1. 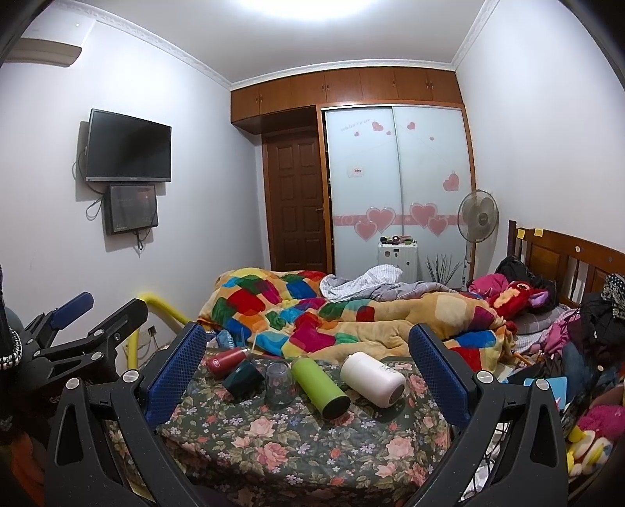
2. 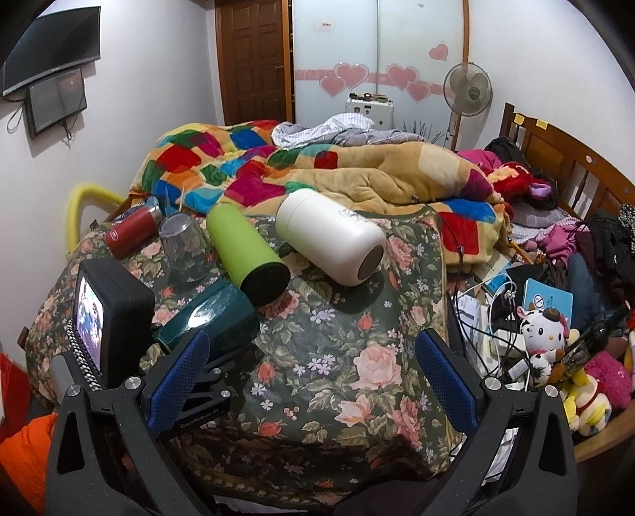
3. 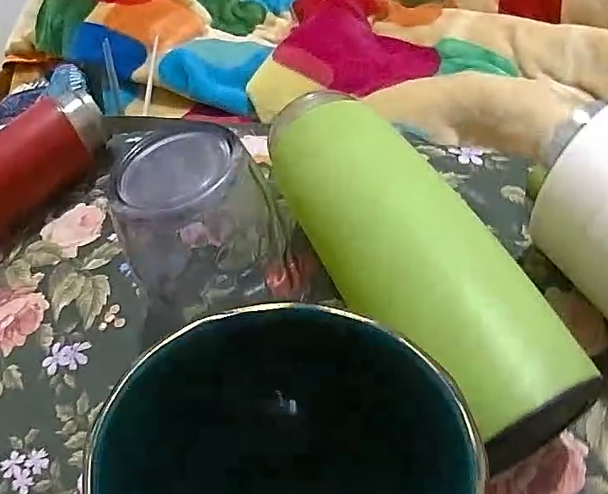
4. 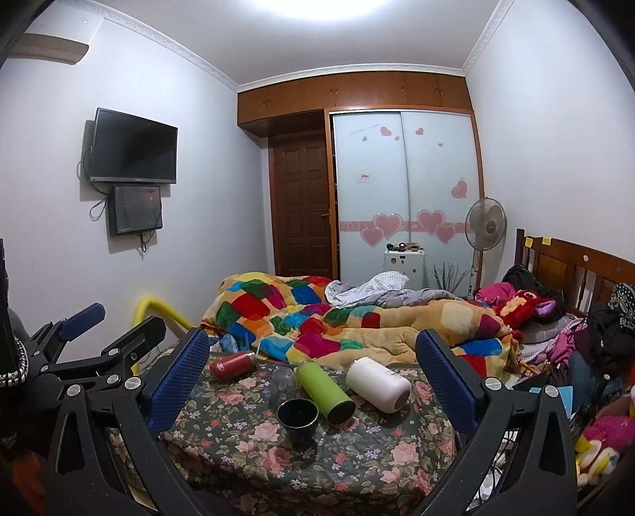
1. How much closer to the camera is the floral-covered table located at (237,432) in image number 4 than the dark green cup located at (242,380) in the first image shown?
8.6 cm
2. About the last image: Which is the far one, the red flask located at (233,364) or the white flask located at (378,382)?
the red flask
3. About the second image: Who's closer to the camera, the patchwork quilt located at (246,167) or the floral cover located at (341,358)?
the floral cover
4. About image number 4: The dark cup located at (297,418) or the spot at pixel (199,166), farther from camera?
the spot at pixel (199,166)
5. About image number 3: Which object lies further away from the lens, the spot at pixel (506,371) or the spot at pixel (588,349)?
the spot at pixel (588,349)
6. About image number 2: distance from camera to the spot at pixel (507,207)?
approximately 63.4 cm
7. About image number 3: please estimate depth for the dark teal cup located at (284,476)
approximately 12.4 cm
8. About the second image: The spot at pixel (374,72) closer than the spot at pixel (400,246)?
nope
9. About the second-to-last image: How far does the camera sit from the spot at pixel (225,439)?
approximately 12.0 cm
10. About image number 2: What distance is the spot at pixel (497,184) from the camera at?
approximately 69.9 cm
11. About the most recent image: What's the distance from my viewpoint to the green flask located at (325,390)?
approximately 45.8 cm
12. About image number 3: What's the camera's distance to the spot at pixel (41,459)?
approximately 20.6 cm
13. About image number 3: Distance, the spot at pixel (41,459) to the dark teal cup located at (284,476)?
approximately 14.8 cm
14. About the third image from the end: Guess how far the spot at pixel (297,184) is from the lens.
approximately 69.4 cm
